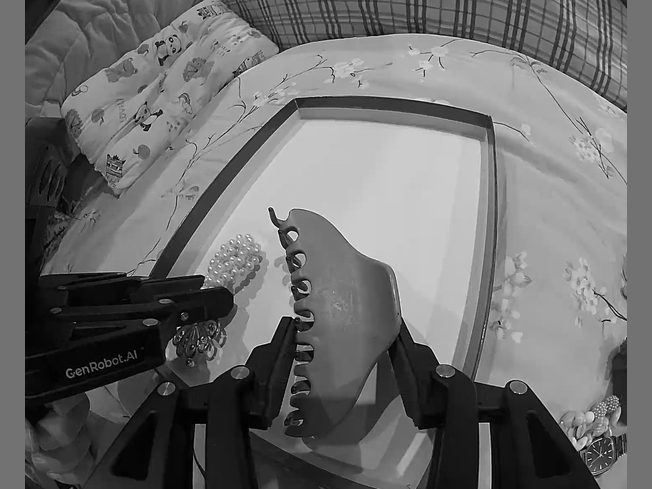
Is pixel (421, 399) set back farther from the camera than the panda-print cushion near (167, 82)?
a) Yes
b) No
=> b
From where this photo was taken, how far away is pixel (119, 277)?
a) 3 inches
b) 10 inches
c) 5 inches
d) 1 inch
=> c
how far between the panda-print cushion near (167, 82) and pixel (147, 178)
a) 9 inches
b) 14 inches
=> a
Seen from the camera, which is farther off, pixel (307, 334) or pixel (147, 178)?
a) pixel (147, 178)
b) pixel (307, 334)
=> a
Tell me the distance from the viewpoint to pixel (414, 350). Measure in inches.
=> 3 inches
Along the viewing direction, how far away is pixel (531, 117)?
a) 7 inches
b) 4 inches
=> a
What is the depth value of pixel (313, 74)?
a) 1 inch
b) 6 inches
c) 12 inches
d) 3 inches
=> c
